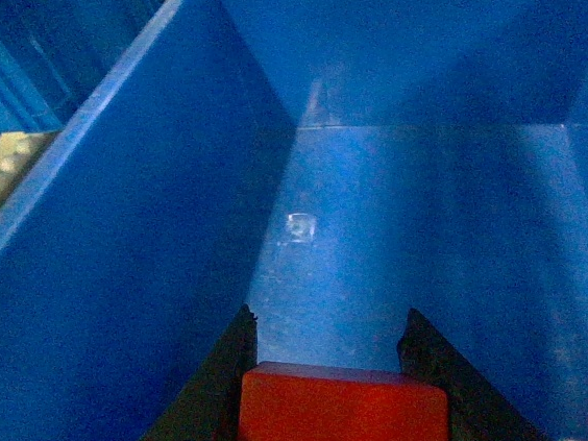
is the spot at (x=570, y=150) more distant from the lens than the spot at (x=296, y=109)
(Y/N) N
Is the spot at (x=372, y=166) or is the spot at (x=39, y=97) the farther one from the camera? The more distant is the spot at (x=39, y=97).
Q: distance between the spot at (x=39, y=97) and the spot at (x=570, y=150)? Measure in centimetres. About 60 cm.
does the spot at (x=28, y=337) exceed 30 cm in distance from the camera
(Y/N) N
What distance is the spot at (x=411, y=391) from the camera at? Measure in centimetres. 8 cm from the camera.
